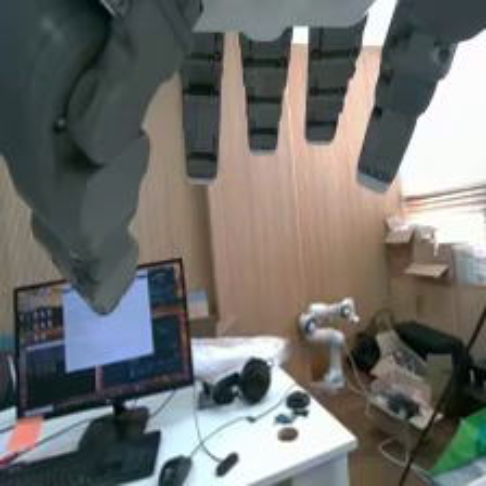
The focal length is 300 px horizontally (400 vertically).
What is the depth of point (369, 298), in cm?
303.2
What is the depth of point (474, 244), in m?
2.347
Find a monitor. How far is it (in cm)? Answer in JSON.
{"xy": [72, 359], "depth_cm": 92.6}
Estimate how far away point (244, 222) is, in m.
2.593
